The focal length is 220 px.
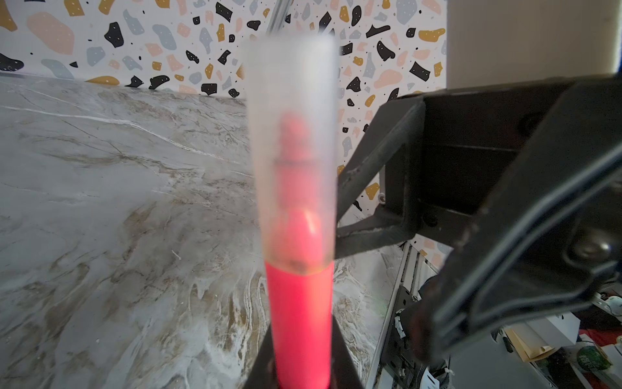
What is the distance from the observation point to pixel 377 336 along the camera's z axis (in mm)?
390

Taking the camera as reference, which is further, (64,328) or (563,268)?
(64,328)

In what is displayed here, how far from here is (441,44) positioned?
53.2 centimetres

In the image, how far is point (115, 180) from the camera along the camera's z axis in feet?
1.07

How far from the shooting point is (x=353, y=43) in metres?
0.62

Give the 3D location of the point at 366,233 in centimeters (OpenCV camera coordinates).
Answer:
(2.6, 1.2, 9.7)

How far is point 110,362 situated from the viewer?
206 millimetres

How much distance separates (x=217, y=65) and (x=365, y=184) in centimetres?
74.3

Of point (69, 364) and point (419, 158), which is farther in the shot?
point (69, 364)

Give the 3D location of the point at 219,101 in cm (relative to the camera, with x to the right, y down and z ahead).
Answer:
(-27.1, -29.3, 66.8)

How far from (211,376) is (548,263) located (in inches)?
11.53

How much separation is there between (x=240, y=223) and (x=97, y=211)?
0.19 meters

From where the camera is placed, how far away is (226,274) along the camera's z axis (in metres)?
0.32

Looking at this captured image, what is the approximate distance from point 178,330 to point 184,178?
0.25 meters

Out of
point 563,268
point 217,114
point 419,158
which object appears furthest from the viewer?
point 217,114

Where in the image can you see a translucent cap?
(292, 135)

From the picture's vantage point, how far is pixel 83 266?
0.24 metres

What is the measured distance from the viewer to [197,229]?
345 mm
